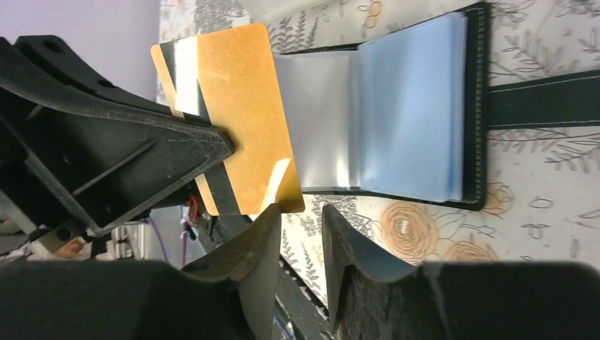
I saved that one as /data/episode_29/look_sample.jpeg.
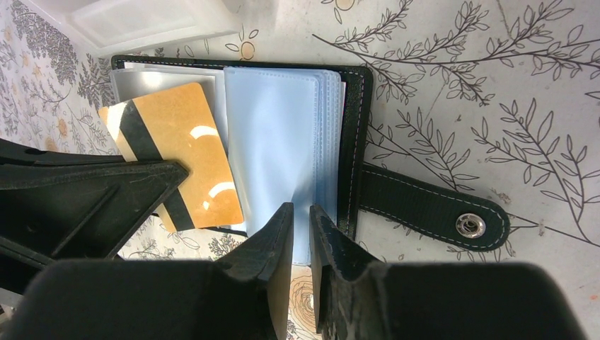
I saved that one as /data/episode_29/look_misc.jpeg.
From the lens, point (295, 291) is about 0.181 m away.
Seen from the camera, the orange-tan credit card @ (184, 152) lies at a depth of 0.169 m.
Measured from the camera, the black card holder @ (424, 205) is 0.124 m away.
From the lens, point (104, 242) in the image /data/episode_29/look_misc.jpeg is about 0.175 m away.
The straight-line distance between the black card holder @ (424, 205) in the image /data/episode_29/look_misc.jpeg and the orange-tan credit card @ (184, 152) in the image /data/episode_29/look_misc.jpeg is 0.126 m.
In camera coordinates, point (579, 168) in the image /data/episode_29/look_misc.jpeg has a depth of 0.097 m.
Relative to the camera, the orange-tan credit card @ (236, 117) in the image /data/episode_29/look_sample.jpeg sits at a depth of 0.131 m.
